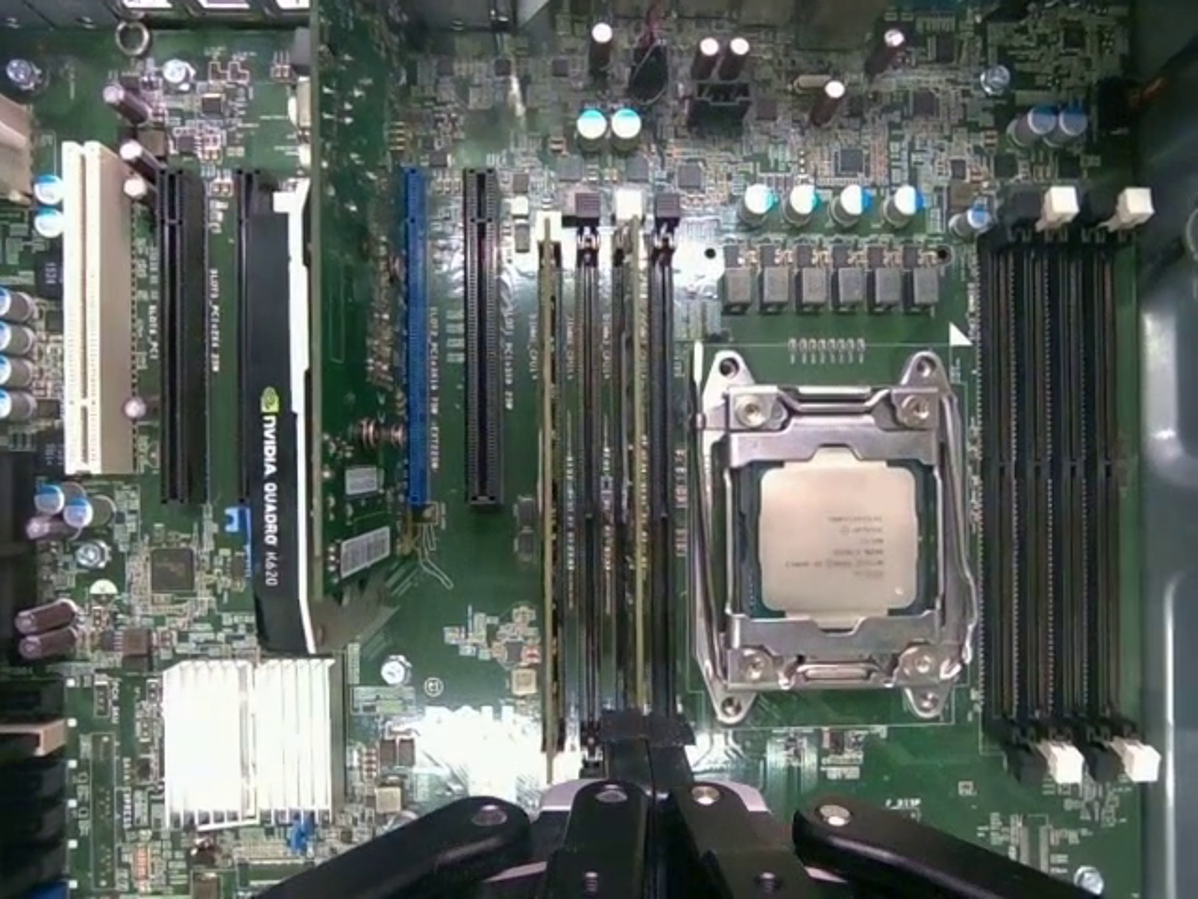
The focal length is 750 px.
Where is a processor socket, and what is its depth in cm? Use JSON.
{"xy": [835, 532], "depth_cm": 20.1}
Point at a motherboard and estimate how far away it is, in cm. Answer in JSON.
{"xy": [468, 637], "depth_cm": 20.5}
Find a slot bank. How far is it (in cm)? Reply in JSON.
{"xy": [1047, 487], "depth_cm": 20.6}
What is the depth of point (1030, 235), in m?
0.201
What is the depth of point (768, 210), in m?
0.201
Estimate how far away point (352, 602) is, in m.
0.160
